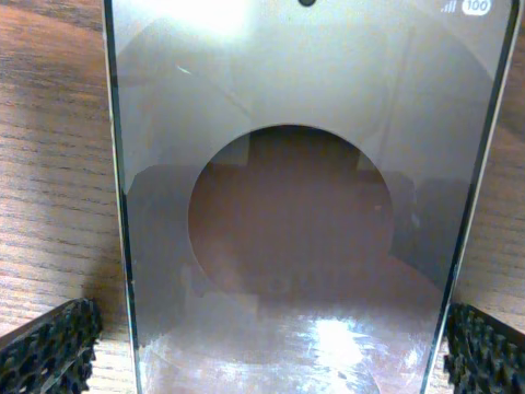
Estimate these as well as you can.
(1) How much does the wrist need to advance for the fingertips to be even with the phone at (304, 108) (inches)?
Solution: 0.2 inches
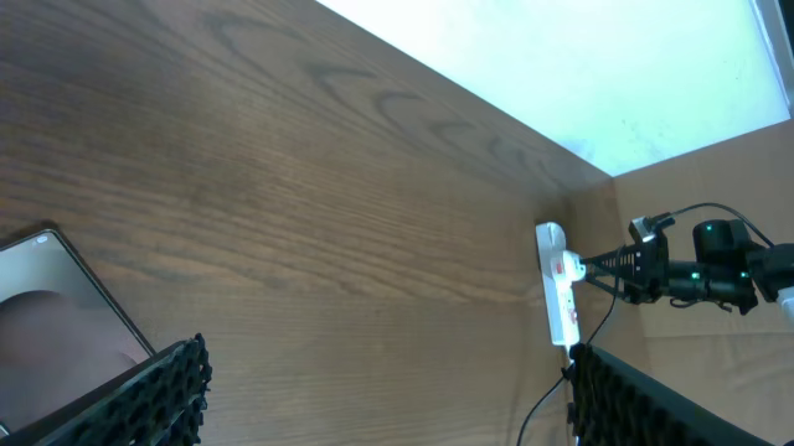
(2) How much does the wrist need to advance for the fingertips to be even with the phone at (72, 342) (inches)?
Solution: 4.9 inches
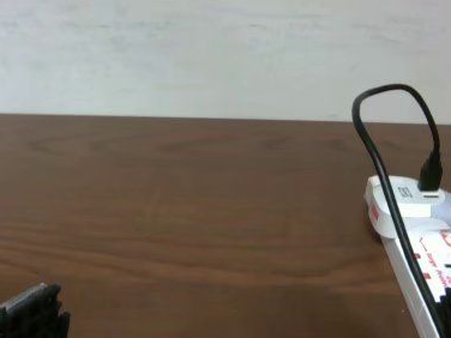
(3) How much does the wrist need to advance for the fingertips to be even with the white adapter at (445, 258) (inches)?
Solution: 7.3 inches
